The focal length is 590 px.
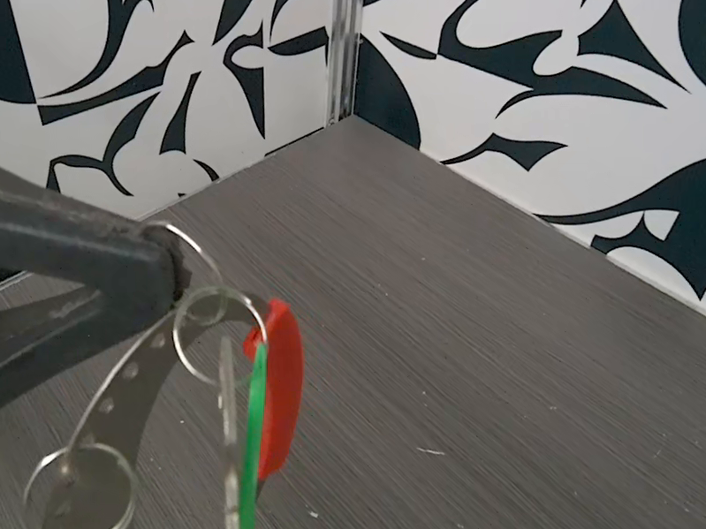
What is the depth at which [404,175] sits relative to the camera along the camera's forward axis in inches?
33.14

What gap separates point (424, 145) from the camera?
909mm

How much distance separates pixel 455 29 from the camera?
2.615 feet

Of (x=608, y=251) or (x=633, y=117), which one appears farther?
(x=608, y=251)

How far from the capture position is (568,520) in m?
0.516

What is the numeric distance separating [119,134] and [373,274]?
1.192ft

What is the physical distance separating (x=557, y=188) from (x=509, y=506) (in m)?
0.402

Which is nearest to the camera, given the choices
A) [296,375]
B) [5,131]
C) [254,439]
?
[254,439]

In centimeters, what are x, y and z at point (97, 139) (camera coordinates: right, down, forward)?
(-32.8, -14.9, 70.1)

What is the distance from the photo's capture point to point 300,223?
0.747 m

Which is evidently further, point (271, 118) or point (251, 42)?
point (271, 118)

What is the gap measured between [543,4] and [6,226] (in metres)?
0.712

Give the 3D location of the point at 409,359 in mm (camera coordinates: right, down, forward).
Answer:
(47, 87, 612)

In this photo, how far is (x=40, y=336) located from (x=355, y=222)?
0.644 m

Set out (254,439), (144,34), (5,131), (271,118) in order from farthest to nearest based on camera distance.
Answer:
(271,118) > (144,34) > (5,131) > (254,439)

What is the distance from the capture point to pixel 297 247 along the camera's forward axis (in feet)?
2.344

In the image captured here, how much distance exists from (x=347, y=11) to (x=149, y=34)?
0.322 meters

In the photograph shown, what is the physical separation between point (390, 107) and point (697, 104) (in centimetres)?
40.1

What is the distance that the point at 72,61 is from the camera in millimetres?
629

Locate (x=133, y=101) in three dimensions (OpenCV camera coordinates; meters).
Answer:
(-0.285, -0.197, 0.714)

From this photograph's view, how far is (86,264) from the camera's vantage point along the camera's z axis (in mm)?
113

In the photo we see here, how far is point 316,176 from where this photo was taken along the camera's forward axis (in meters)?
0.821
